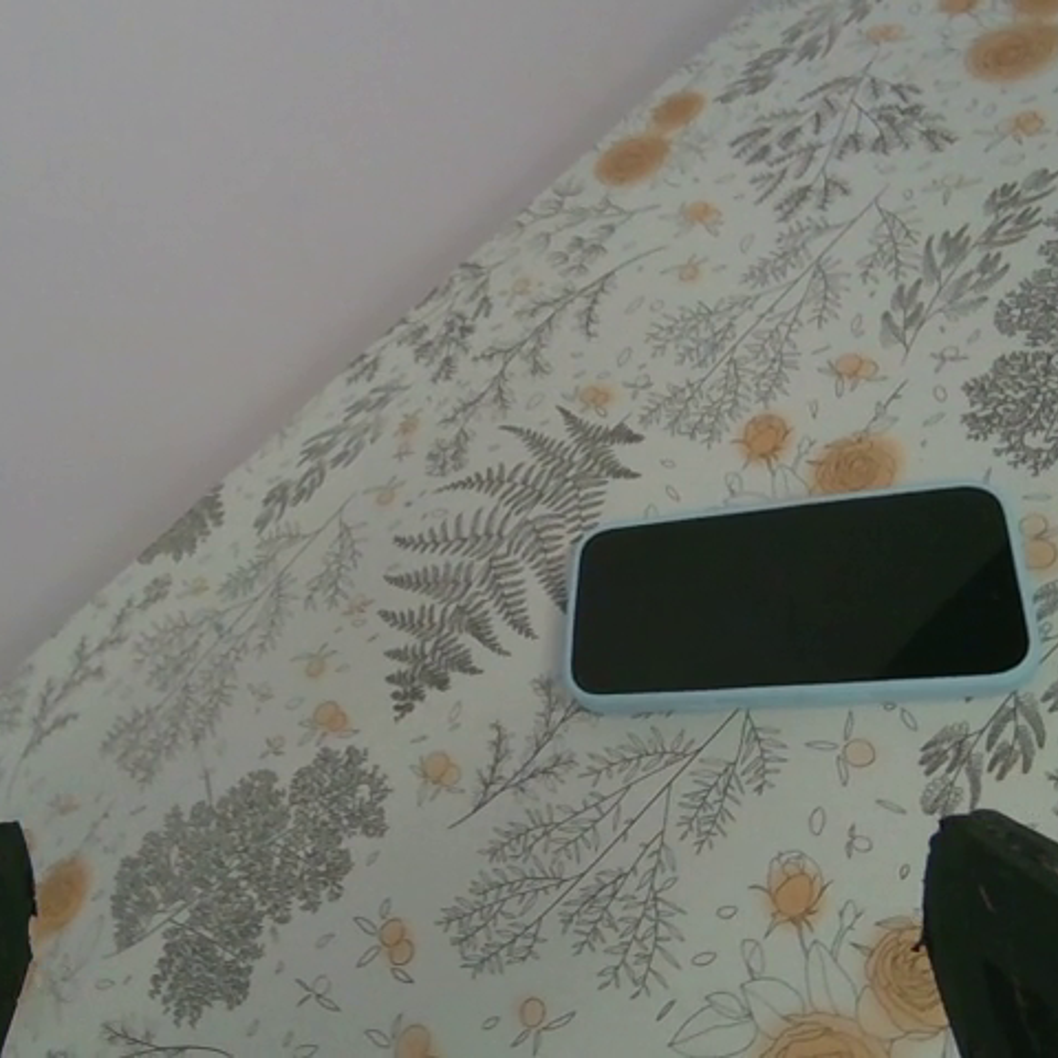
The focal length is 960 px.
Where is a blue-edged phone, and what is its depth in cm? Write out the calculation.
Location: (838, 596)
Endpoints: (569, 628), (1026, 582)
Span in pixels = sqrt((1026 - 569)^2 + (628 - 582)^2) = 459 px
Physical span: about 14.9 cm
Depth = focal length * physical span / span in pixels = 960 * 14.9 / 459 = 31.2 cm
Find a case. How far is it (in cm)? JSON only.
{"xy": [999, 682], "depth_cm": 28.5}
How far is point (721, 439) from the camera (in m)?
0.39
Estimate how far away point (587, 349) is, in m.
0.45
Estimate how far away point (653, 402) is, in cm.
41.4
